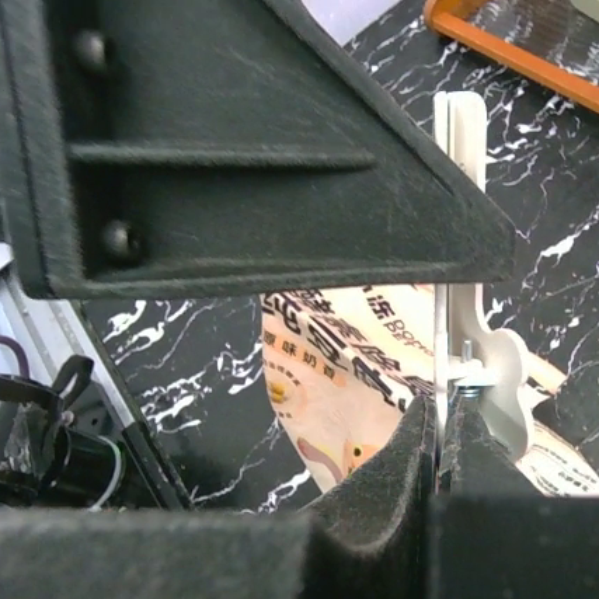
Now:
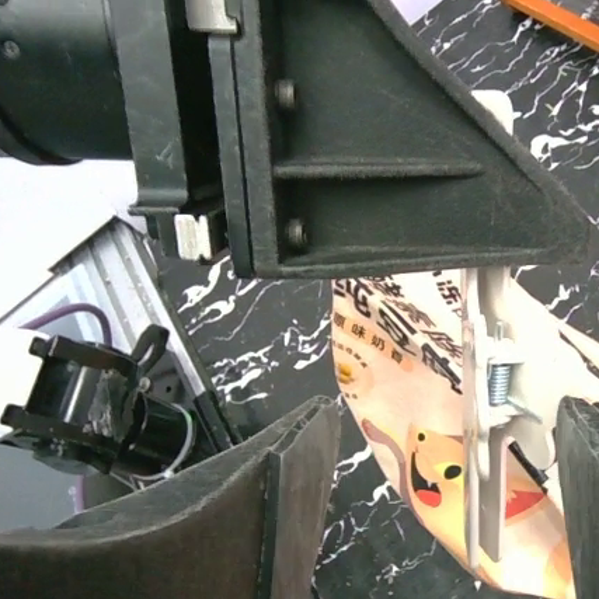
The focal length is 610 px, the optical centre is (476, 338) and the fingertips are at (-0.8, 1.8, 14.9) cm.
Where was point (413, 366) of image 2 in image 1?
[345, 381]
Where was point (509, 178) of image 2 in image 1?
[410, 173]
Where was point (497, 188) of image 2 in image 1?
[394, 185]
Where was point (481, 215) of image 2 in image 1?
[375, 219]
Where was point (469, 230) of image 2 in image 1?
[359, 239]
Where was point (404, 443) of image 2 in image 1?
[341, 460]
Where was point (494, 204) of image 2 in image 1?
[391, 205]
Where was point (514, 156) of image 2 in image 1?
[413, 143]
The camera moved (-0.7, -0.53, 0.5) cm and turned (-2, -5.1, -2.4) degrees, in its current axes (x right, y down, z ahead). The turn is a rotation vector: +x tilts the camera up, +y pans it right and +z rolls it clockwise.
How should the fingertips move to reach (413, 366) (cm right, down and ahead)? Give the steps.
In image 1: (345, 381)
Lens distortion: small
Without the rotation = (345, 381) rotated by (2, 5.1, 2.4) degrees = (400, 355)
Disparity in x = 400 - 413 = -13 px
Pixels from centre = 400 - 476 = -76 px
Depth = (focal length * move right - pixels from centre * move ahead) / disparity = (610 * (-0.7) - (-76) * 0.5) / (-13) = (-427 - (-38)) / (-13) = -389 / (-13) = 29.9 cm
Right of the camera = (x - centre x) * depth / focal length = (413 - 476) * 29.9 / 610 = -3.1 cm
Down from the camera = (y - centre y) * depth / focal length = (366 - 338) * 29.9 / 610 = 1.4 cm
Offset = (right, down, depth) - fingertips = (-3.1, 1.4, 29.9) - (-0.8, 1.8, 14.9) = (-2.3, -0.4, 15.0) cm
Between the fingers? no
